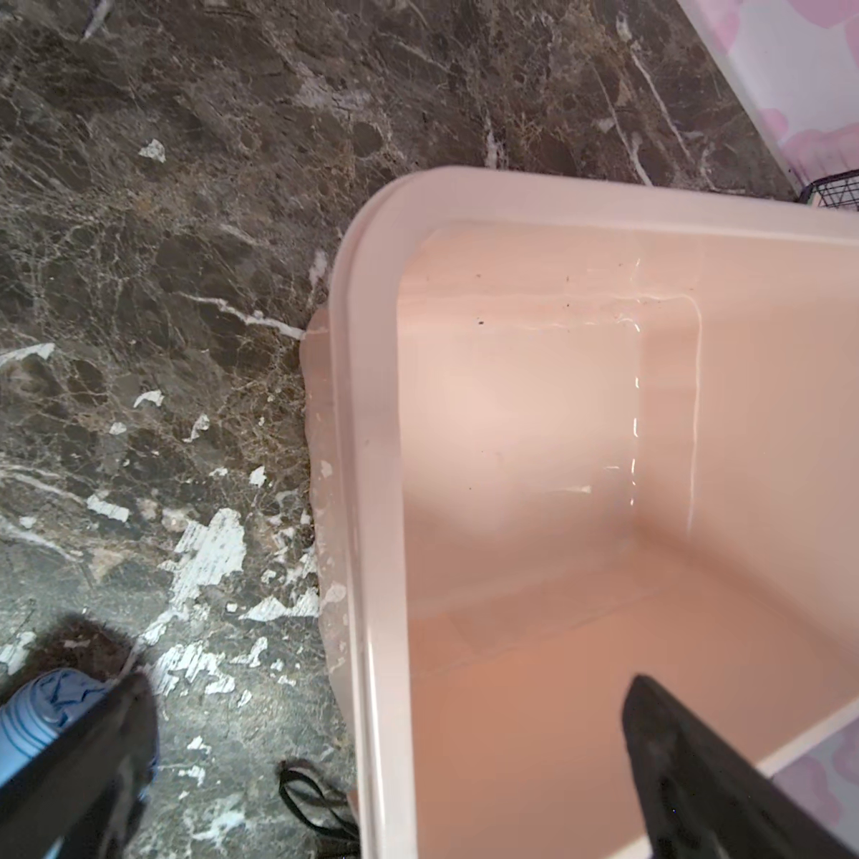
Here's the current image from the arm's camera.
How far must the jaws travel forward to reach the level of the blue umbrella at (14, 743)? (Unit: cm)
The blue umbrella at (14, 743) is 5.0 centimeters ahead.

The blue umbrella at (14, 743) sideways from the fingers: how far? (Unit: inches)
Roughly 5.6 inches left.

